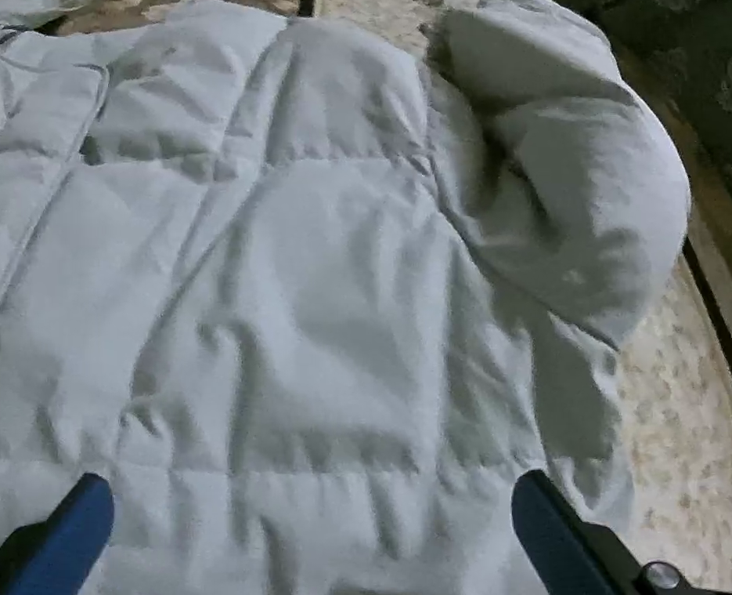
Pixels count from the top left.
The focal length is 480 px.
Seen from the camera, the pale grey puffer jacket at (x=230, y=304) lies at a depth of 16.4 centimeters.
Seen from the camera, the patterned bedspread at (x=693, y=444) lies at a depth of 22.1 centimeters.
Seen from the camera, the spot at (x=421, y=226) lies at a depth of 20.3 centimeters.
Seen from the camera, the spot at (x=558, y=364) lies at a depth of 17.1 centimeters.
